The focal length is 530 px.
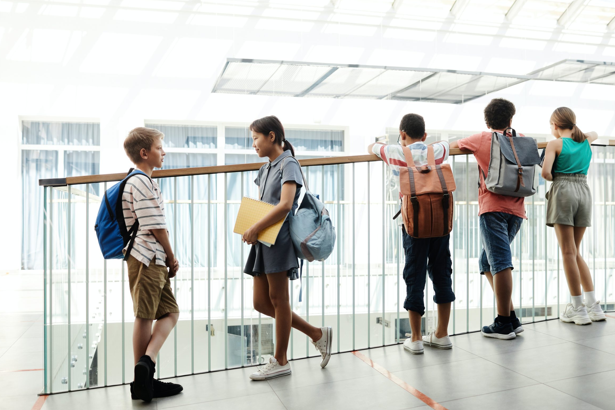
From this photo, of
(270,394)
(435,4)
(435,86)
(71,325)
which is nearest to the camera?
(270,394)

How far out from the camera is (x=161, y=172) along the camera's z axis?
2.45 m

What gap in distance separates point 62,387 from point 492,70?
989 centimetres

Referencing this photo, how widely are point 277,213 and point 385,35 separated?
843cm

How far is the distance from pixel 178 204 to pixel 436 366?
4228 mm

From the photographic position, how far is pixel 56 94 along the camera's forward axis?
28.2ft

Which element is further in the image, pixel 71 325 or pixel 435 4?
pixel 435 4

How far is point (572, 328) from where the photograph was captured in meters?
3.02

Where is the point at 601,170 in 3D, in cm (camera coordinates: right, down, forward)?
(207, -25, 368)

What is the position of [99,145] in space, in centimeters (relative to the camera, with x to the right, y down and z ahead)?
(-349, -100, 891)

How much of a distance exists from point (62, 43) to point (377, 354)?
26.5 feet

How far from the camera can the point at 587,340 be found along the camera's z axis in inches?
108

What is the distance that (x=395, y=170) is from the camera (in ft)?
8.53

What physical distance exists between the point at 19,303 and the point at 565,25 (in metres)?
11.0

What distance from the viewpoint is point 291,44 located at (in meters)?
9.46

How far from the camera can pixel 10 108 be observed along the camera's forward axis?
27.9 ft

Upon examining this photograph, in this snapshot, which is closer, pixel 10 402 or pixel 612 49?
pixel 10 402

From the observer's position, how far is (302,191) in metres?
2.54

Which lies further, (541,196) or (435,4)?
(435,4)

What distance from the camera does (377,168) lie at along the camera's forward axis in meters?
8.55

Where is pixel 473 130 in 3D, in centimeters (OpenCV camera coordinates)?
(319, -142, 1005)

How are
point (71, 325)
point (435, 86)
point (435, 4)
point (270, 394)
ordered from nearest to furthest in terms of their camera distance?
1. point (270, 394)
2. point (71, 325)
3. point (435, 86)
4. point (435, 4)

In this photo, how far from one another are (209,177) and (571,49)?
10.6 meters
